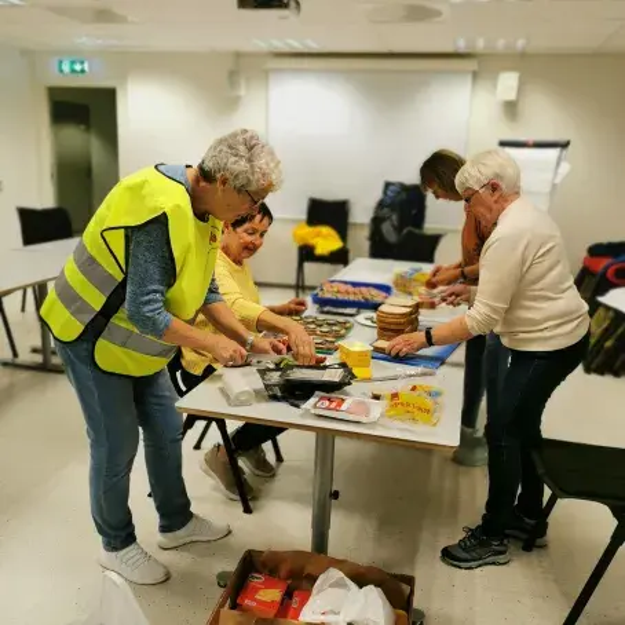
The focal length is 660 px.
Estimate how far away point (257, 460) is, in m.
2.75
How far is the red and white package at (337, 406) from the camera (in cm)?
164.6
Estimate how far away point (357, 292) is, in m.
2.93
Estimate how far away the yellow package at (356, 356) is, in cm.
197.1
